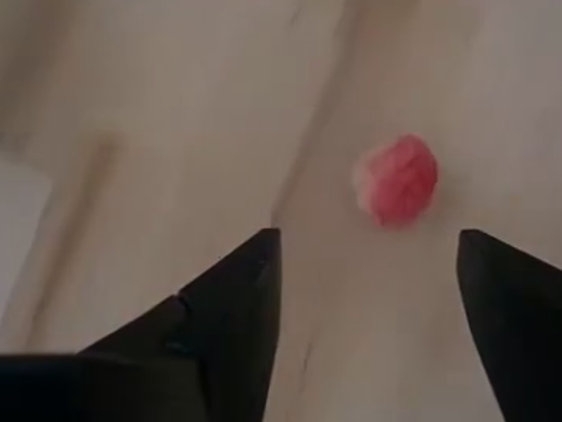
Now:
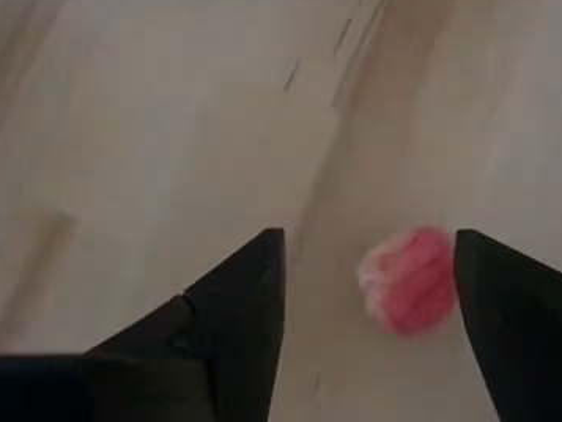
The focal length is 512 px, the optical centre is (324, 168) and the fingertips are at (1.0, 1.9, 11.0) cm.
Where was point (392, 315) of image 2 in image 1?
[378, 208]
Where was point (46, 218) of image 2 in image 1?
[101, 135]
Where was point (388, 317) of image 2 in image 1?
[374, 209]
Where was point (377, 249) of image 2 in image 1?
[368, 154]
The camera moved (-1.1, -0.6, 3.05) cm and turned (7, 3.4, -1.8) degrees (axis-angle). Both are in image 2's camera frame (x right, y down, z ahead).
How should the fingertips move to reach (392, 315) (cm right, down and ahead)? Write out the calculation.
Same point in image 1: (378, 208)
Lens distortion: small
Without the rotation = (378, 208) rotated by (-7, -3.4, 1.8) degrees = (346, 273)
Disparity in x = 346 − 392 = -46 px
Pixels from centre = 346 − 324 = 22 px
Depth = (focal length × move right − pixels from centre × move ahead) / disparity = (512 × (-1.1) − 22 × 3.05) / (-46) = (-563.2 − 67.1) / (-46) = -630.3 / (-46) = 13.7 cm
Right of the camera = (x − centre x) × depth / focal length = (392 − 324) × 13.7 / 512 = 1.8 cm
Down from the camera = (y − centre y) × depth / focal length = (315 − 168) × 13.7 / 512 = 3.9 cm
Offset = (right, down, depth) − fingertips = (1.8, 3.9, 13.7) − (1.0, 1.9, 11.0) = (0.8, 2.0, 2.7) cm
Between the fingers? no
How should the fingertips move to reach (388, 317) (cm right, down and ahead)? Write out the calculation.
Same point in image 1: (374, 209)
Lens distortion: small
Without the rotation = (374, 209) rotated by (-7, -3.4, 1.8) degrees = (342, 274)
Disparity in x = 342 − 388 = -46 px
Pixels from centre = 342 − 324 = 18 px
Depth = (focal length × move right − pixels from centre × move ahead) / disparity = (512 × (-1.1) − 18 × 3.05) / (-46) = (-563.2 − 54.9) / (-46) = -618.1 / (-46) = 13.4 cm
Right of the camera = (x − centre x) × depth / focal length = (388 − 324) × 13.4 / 512 = 1.7 cm
Down from the camera = (y − centre y) × depth / focal length = (317 − 168) × 13.4 / 512 = 3.9 cm
Offset = (right, down, depth) − fingertips = (1.7, 3.9, 13.4) − (1.0, 1.9, 11.0) = (0.7, 2.0, 2.4) cm
Between the fingers? no
